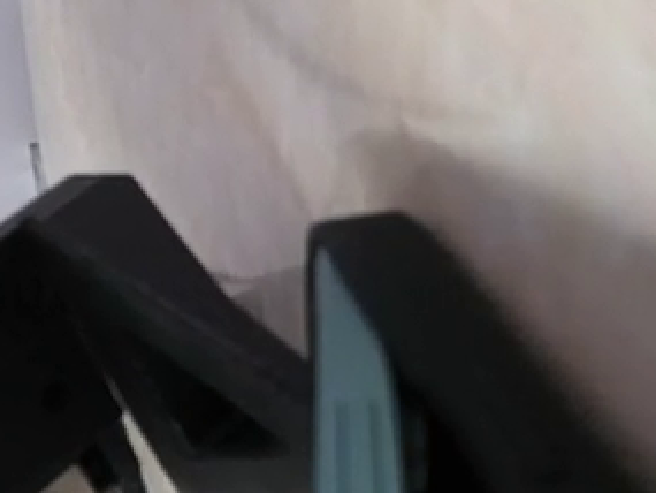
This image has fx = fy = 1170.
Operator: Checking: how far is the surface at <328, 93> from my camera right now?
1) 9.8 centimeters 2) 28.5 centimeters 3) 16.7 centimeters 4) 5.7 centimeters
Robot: 3)
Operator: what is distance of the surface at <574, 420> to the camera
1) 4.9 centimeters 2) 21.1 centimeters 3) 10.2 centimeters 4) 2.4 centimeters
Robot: 3)
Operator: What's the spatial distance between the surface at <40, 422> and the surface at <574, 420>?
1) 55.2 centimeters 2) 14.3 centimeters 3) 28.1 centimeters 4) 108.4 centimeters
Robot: 2)
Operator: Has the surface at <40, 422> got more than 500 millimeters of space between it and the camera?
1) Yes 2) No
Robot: 2)
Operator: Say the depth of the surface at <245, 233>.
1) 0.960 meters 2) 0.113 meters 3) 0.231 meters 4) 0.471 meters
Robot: 3)
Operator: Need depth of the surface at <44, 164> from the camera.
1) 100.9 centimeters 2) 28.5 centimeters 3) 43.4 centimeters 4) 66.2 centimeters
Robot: 4)
